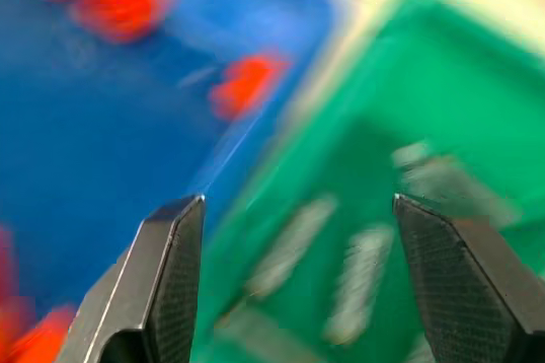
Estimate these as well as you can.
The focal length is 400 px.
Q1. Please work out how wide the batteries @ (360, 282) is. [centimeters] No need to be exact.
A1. Around 2 cm

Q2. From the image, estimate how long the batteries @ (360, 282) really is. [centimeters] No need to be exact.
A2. Around 6 cm

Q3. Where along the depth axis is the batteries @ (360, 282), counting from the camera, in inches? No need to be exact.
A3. Around 7 in

